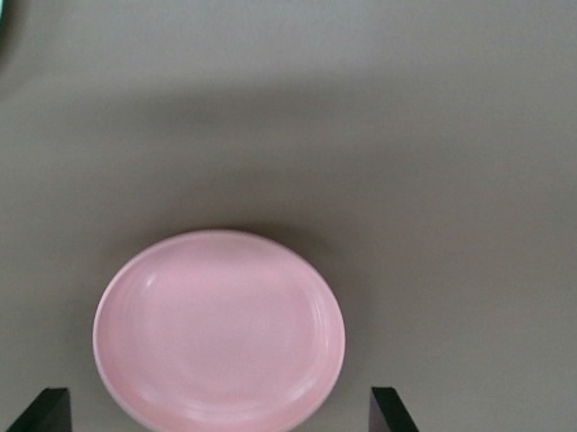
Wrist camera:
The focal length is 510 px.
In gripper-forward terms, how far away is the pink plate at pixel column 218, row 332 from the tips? Close to 24.9 centimetres.
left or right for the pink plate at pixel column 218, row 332 Left, no doubt.
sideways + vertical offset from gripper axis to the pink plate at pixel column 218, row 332 You'd move 1.9 centimetres to the left and 6.2 centimetres down.
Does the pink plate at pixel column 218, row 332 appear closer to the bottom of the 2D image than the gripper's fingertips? No.
